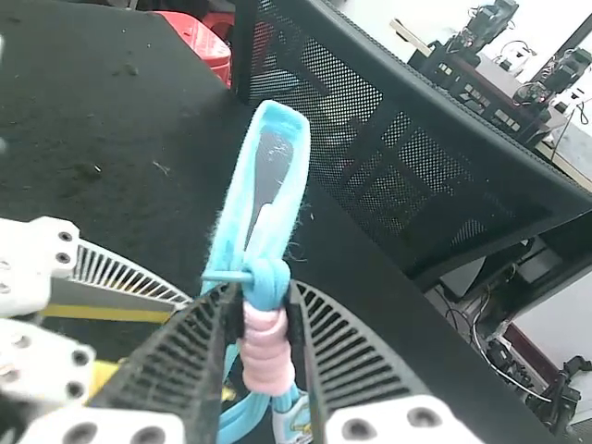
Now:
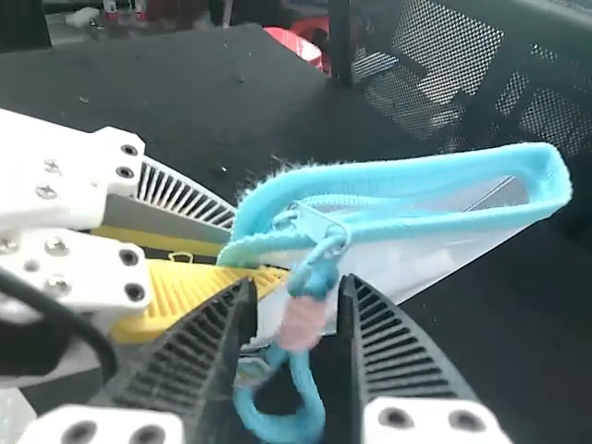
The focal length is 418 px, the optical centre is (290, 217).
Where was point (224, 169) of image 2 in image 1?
[97, 169]
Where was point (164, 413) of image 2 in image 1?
on the gripper
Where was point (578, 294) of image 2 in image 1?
[409, 328]
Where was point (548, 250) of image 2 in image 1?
[392, 286]
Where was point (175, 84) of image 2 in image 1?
[57, 62]
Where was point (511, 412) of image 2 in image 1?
hidden
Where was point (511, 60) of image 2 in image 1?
[386, 117]
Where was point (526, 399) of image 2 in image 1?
hidden
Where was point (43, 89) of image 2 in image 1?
out of view
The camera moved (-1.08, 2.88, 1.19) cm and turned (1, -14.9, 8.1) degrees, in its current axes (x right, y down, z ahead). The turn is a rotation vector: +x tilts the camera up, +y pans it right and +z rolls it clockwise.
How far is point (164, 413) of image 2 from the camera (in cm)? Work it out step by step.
Same point in image 1: it moves with the camera, so can't triangulate
Depth by eye: about 7.9 cm
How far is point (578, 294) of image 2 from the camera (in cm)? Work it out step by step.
Same point in image 1: (409, 328)
Lens distortion: small
Without the rotation = (409, 328) rotated by (-1, 14.9, -8.1) degrees = (558, 322)
Parallax in y = 322 - 294 = 28 px
Pixels from centre = 322 - 217 = 105 px
Depth = (focal length * move down - pixels from centre * move ahead) / parallax = (418 * 2.88 - 105 * 1.19) / 28 = (1203.84 - 124.95) / 28 = 1078.89 / 28 = 38.5 cm
